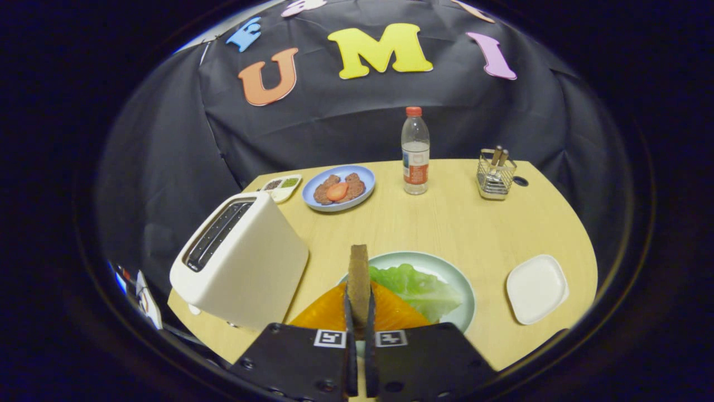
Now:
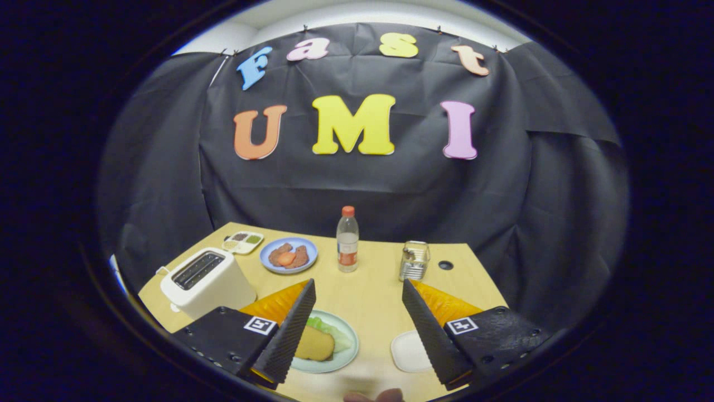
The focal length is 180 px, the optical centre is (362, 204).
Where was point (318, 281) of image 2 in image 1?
[385, 212]
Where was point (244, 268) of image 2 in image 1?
[286, 214]
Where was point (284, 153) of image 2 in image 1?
[306, 86]
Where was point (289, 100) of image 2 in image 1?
[298, 42]
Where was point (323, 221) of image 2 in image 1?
[370, 146]
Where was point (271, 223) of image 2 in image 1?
[307, 163]
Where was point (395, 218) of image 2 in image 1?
[449, 138]
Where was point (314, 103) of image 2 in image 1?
[330, 37]
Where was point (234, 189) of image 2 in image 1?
[256, 139]
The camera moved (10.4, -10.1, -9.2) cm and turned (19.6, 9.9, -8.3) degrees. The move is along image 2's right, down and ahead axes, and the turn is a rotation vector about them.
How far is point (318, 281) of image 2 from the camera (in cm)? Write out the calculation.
In image 1: (385, 212)
Lens distortion: too large to triangulate
Estimated depth ≈ 47.3 cm
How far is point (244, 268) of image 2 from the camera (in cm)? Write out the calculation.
In image 1: (286, 214)
Lens distortion: too large to triangulate
Estimated depth ≈ 47.5 cm
